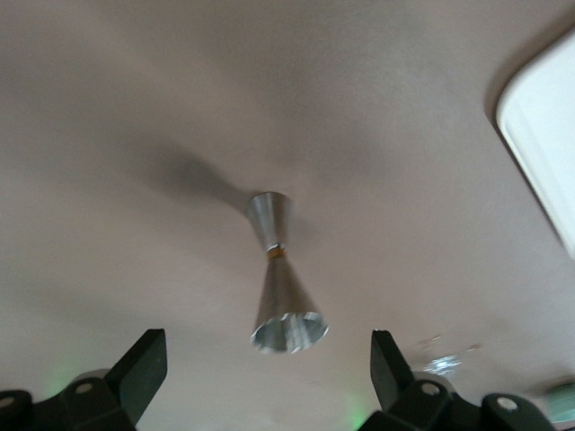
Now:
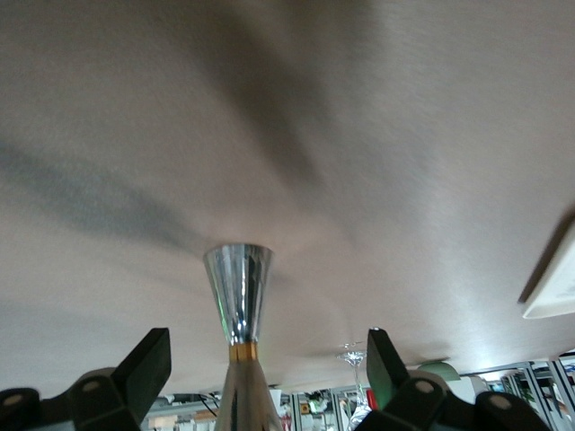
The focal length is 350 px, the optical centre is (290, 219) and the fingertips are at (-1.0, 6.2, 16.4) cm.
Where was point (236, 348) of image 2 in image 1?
[270, 252]
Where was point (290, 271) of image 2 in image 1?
[311, 217]
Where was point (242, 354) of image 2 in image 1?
[274, 254]
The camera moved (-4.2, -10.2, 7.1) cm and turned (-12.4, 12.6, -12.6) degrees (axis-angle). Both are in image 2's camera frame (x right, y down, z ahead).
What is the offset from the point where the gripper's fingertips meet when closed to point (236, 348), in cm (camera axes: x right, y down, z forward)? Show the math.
Same point in image 1: (270, 252)
Lens distortion: small
With the camera's turn undone = (270, 252) rotated by (12.4, -12.6, 12.6) degrees = (192, 162)
Parallax in y = 162 - 348 = -186 px
Pixels from centre = 162 - 219 = -57 px
Depth = (focal length * move down - pixels from centre * move ahead) / parallax = (350 * (-10.2) - (-57) * 7.1) / (-186) = (-3570 - (-404.7)) / (-186) = -3165.3 / (-186) = 17.0 cm
Right of the camera = (x - centre x) * depth / focal length = (236 - 290) * 17.0 / 350 = -2.6 cm
Down from the camera = (y - centre y) * depth / focal length = (348 - 219) * 17.0 / 350 = 6.3 cm
From the fingertips = (right, down, depth) - fingertips = (-2.6, 6.3, 17.0) - (-1.0, 6.2, 16.4) = (-1.6, 0.1, 0.6) cm
Would closing now pinch that exact spot? maybe
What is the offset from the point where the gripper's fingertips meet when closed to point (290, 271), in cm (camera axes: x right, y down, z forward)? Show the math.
Same point in image 1: (311, 217)
Lens distortion: small
With the camera's turn undone = (311, 217) rotated by (12.4, -12.6, 12.6) degrees = (242, 136)
Parallax in y = 136 - 271 = -135 px
Pixels from centre = 136 - 219 = -83 px
Depth = (focal length * move down - pixels from centre * move ahead) / parallax = (350 * (-10.2) - (-83) * 7.1) / (-135) = (-3570 - (-589.3)) / (-135) = -2980.7 / (-135) = 22.1 cm
Right of the camera = (x - centre x) * depth / focal length = (290 - 290) * 22.1 / 350 = 0.0 cm
Down from the camera = (y - centre y) * depth / focal length = (271 - 219) * 22.1 / 350 = 3.3 cm
From the fingertips = (right, down, depth) - fingertips = (0.0, 3.3, 22.1) - (-1.0, 6.2, 16.4) = (1.0, -2.9, 5.7) cm
Would closing now pinch that exact spot? no
